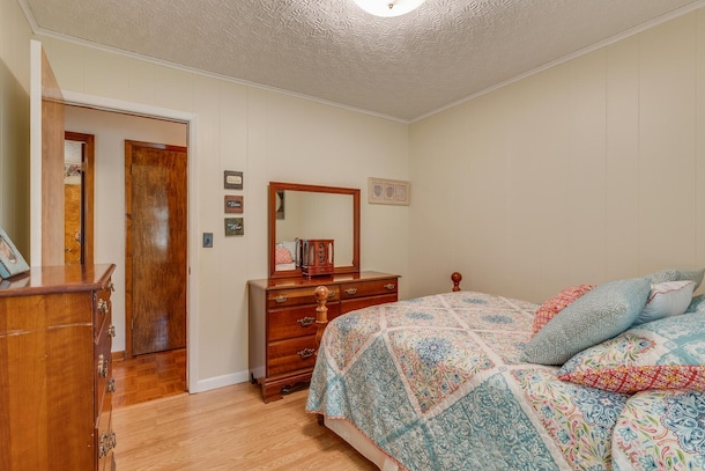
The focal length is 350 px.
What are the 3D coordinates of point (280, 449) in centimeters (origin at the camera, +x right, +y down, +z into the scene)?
(-42, 124, 202)

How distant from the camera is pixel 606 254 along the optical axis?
7.84 feet

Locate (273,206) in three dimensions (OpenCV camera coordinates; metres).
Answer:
(-0.70, -0.25, 3.06)

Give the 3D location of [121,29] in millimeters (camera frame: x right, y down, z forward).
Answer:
(-1459, -1300, 2172)

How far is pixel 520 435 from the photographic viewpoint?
117 cm

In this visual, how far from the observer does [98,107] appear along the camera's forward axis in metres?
2.39

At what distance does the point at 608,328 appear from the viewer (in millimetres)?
1196

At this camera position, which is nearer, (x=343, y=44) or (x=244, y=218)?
(x=343, y=44)

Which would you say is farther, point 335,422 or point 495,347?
point 335,422

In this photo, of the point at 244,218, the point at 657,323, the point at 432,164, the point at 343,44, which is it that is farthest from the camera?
the point at 432,164

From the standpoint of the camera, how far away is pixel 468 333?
5.59 ft

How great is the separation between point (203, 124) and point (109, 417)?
2120mm

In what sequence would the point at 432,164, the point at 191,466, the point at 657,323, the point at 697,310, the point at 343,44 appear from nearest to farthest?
the point at 657,323 < the point at 697,310 < the point at 191,466 < the point at 343,44 < the point at 432,164

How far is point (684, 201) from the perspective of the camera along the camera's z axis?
2.05m

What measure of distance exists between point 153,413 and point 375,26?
9.76ft

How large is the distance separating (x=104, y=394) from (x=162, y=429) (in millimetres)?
1194

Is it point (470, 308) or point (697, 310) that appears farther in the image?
point (470, 308)

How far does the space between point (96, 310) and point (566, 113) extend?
3028 millimetres

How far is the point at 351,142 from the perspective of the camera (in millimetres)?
3562

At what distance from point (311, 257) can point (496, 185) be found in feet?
5.74

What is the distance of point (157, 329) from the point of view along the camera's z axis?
11.9ft

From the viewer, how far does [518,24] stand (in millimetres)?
2141

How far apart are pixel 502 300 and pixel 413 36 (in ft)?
6.15
